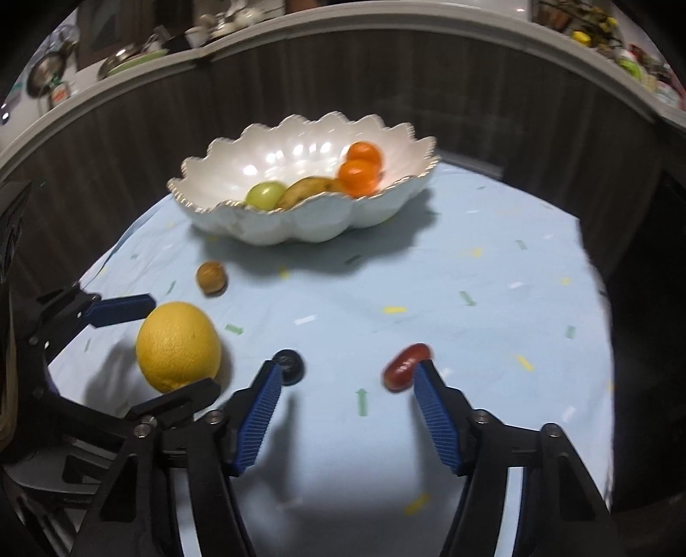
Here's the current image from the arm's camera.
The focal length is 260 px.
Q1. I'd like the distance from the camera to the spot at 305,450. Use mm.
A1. 121mm

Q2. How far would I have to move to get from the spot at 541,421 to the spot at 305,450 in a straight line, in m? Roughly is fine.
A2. 0.14m

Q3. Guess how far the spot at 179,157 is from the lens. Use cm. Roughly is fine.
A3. 69cm

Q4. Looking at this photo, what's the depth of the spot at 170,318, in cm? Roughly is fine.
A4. 12cm

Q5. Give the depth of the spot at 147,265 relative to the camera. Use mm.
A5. 220mm

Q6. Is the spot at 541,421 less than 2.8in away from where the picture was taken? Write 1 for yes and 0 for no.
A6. 0

